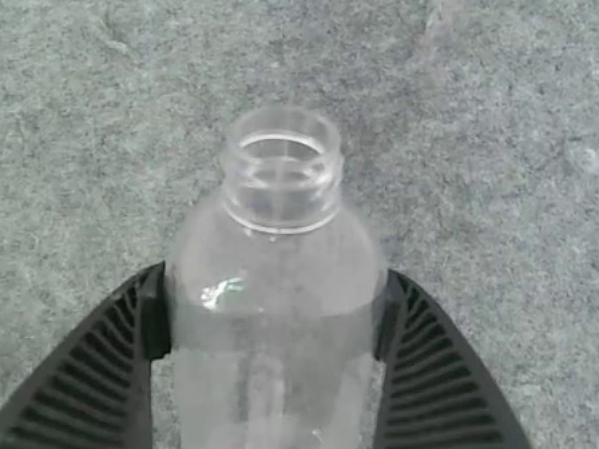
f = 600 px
Give me the depth of point (286, 217). 4.6 inches
What's the straight distance from point (534, 322) over to point (286, 217)? 7.8 inches
Which is the more distant of point (206, 251) and point (506, 346)? Point (506, 346)
What's the depth to point (534, 322)? 10.9 inches
Find out if point (138, 233) is farther than 19 inches from the camera No
